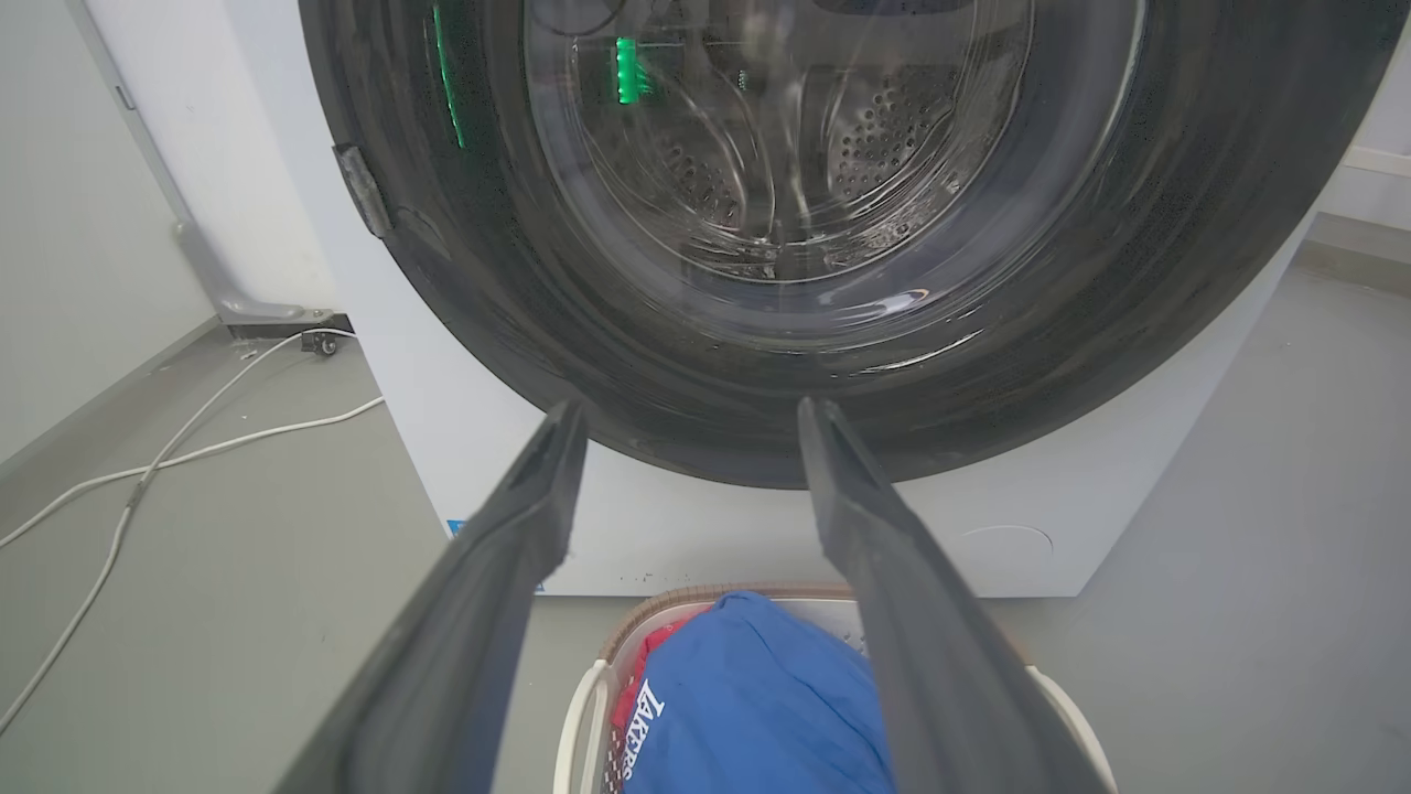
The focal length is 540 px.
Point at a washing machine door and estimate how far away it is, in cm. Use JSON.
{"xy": [530, 275], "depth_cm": 31.2}
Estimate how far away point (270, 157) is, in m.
0.844
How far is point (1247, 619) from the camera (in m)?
0.521
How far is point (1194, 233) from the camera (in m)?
0.268
